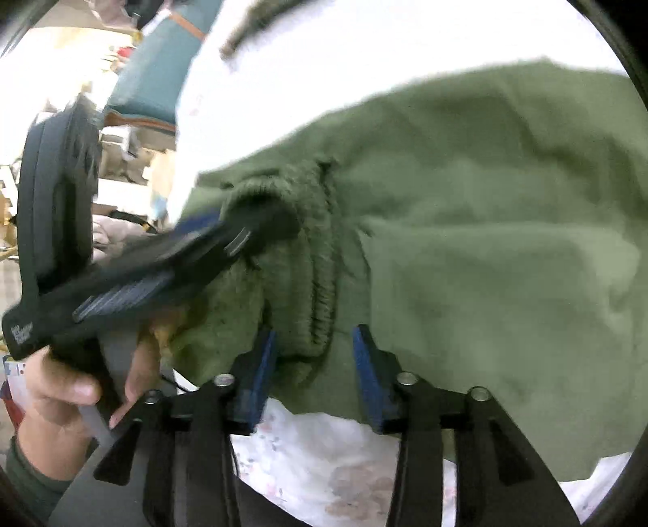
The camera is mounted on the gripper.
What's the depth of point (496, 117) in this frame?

9.2 cm, roughly.

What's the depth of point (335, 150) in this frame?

15.6 cm, roughly.

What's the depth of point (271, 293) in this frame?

15.7 cm, roughly.

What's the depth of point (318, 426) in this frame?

18.2 cm, roughly.

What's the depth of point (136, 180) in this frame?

209.9 cm, roughly.

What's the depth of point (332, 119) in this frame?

15.5 cm, roughly.

